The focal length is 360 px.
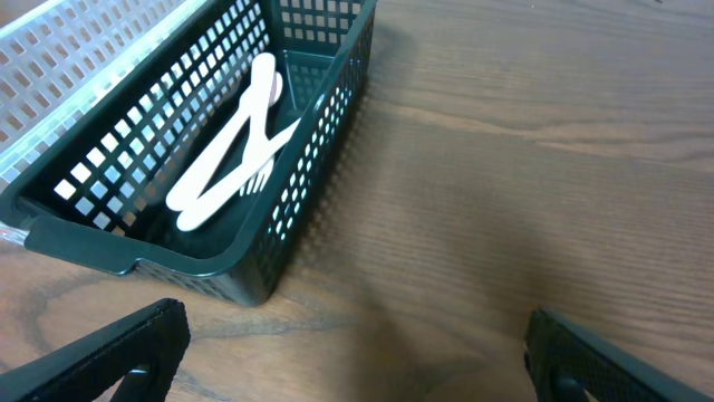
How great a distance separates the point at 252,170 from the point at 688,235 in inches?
12.18

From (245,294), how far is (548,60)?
0.362 meters

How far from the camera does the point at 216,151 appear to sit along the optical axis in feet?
0.949

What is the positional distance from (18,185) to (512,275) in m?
0.275

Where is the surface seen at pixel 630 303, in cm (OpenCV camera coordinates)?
(16.8, 6.3, 21.8)

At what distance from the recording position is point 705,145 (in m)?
0.290

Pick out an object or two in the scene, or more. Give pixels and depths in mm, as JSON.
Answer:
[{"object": "forks", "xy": [256, 141], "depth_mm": 291}, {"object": "white basket", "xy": [77, 45], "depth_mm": 303}]

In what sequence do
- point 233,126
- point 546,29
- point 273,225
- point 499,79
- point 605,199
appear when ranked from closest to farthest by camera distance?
point 273,225 → point 605,199 → point 233,126 → point 499,79 → point 546,29

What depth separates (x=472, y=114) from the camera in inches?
12.65

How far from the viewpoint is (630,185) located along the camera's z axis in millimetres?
269

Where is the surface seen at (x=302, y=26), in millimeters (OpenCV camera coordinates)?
(-50, -171, 355)

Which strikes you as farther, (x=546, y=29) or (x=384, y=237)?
(x=546, y=29)

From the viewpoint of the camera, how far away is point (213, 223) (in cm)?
26.0

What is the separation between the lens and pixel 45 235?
0.155m

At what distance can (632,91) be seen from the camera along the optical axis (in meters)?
0.334

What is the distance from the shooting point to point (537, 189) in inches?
10.64

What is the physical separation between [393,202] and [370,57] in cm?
18.7

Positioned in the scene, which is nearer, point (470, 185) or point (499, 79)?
point (470, 185)
